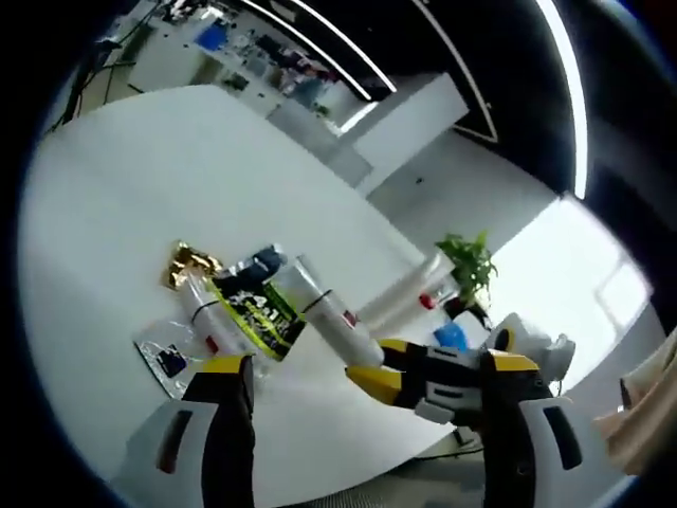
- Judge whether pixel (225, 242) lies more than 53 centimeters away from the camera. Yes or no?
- no
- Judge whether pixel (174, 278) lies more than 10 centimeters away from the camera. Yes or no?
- yes
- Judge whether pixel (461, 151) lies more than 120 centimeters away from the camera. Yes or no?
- yes
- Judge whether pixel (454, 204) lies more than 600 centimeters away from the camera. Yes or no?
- no
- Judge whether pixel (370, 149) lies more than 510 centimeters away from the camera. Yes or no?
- no
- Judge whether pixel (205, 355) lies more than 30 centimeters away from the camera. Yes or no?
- no
